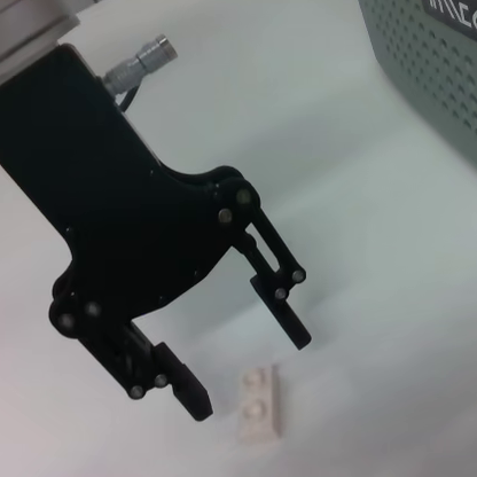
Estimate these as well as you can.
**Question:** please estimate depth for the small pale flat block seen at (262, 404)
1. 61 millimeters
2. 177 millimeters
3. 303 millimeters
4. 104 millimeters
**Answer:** 3

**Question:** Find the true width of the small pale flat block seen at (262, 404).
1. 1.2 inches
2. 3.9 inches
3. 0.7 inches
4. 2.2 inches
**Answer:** 3

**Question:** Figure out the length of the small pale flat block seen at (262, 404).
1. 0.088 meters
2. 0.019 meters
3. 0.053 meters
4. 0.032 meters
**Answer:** 4

